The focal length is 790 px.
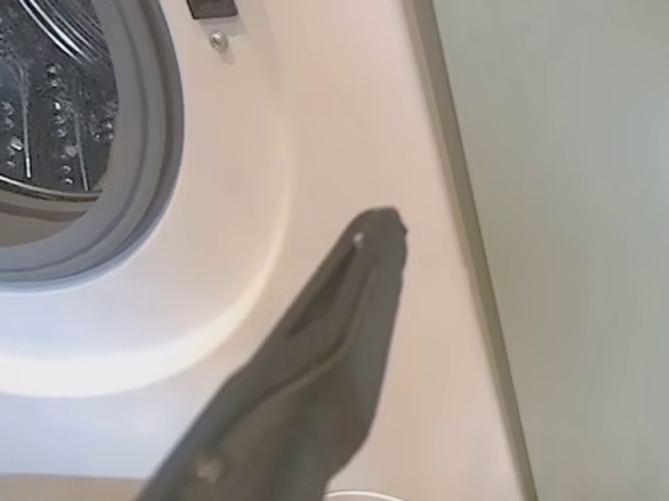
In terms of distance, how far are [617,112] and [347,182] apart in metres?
0.135

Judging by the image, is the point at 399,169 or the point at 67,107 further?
the point at 67,107

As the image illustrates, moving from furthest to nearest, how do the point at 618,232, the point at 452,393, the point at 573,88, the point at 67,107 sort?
the point at 67,107 → the point at 452,393 → the point at 618,232 → the point at 573,88

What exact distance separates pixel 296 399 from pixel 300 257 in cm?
34.3

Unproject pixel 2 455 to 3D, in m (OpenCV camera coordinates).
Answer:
(-0.226, 0.141, 0.661)

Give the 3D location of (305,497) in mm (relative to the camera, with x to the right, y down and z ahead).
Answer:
(-2, 24, 83)

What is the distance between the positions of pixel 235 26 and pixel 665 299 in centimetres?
24.3

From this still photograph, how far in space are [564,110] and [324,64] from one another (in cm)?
10.6

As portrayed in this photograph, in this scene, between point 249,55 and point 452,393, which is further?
point 452,393

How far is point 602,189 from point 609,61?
0.065 metres

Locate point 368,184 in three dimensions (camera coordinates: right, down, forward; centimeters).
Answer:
(1.5, -3.1, 38.2)

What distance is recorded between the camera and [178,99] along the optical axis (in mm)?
416

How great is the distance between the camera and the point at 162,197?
0.465 meters

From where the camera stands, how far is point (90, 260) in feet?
1.700

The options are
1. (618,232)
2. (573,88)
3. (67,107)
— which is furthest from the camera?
(67,107)

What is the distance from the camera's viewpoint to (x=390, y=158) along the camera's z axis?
14.50 inches

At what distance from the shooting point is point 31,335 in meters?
0.582

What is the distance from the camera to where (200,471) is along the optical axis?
0.252 feet

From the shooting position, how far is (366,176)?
0.379 m

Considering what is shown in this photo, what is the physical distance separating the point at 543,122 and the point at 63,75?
55.9 cm

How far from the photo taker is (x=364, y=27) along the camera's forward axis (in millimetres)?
328

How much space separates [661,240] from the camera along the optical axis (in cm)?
34.6
